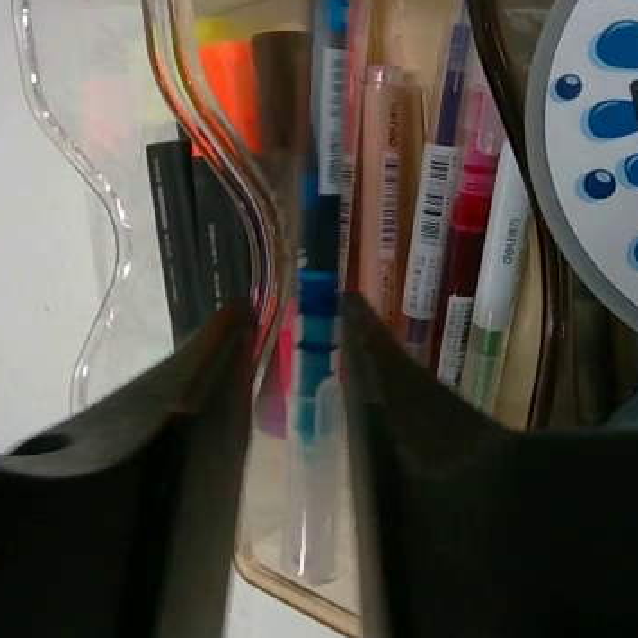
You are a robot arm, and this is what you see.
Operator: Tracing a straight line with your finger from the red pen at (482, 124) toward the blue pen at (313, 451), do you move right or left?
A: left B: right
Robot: A
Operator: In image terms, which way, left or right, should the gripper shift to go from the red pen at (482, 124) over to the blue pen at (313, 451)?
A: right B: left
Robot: B
